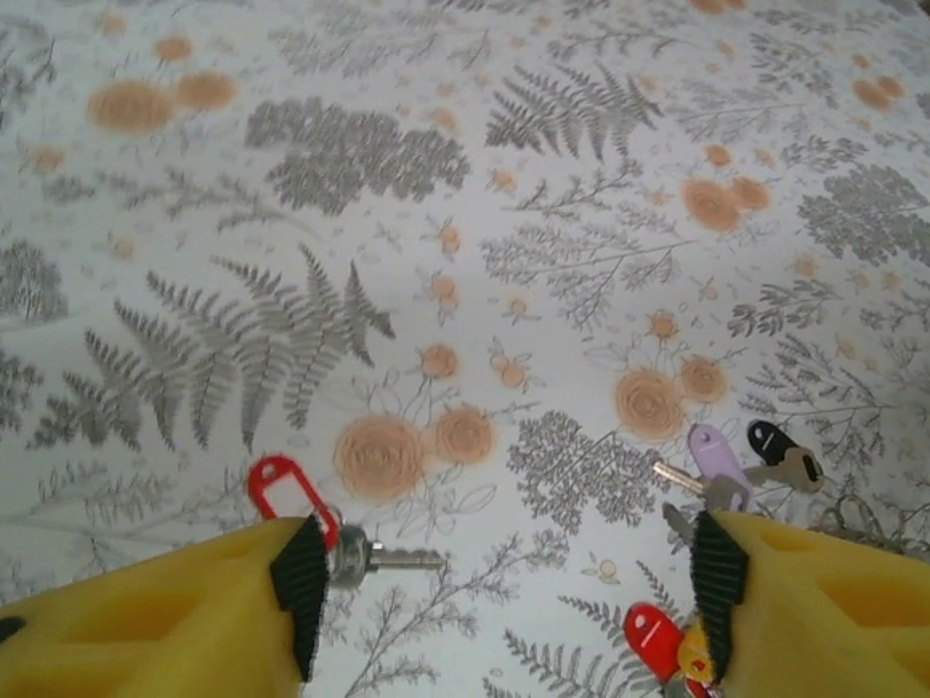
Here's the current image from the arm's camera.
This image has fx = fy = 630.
Q1. I'm about to grab the red-tagged key @ 655,637. How wide is it? Answer in a sentence.
A1. From the image, the width of the red-tagged key @ 655,637 is estimated at 2.1 cm.

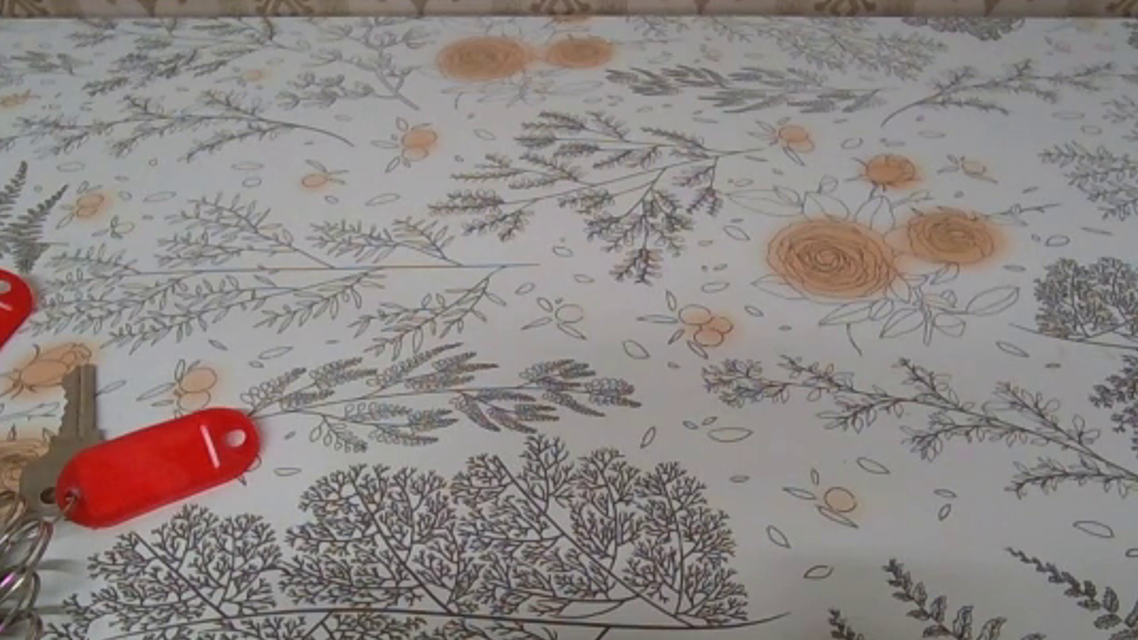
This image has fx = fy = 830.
Q2. I'm about to grab the red tag @ 120,479. How wide is it? Answer in a sentence.
A2. From the image, the width of the red tag @ 120,479 is estimated at 2.0 cm.

